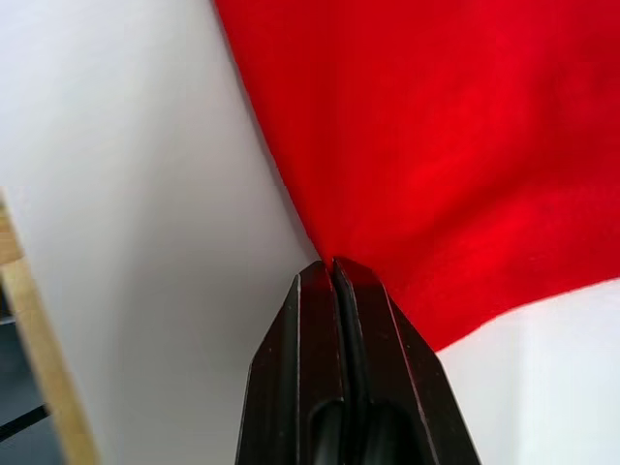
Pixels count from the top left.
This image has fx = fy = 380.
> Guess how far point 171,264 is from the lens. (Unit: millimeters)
98 millimeters
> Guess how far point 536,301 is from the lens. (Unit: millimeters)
102 millimeters
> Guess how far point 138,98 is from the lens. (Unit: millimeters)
104 millimeters
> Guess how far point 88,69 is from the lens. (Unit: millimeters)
105 millimeters
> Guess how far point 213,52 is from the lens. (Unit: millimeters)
105 millimeters
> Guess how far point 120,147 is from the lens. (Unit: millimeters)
102 millimeters
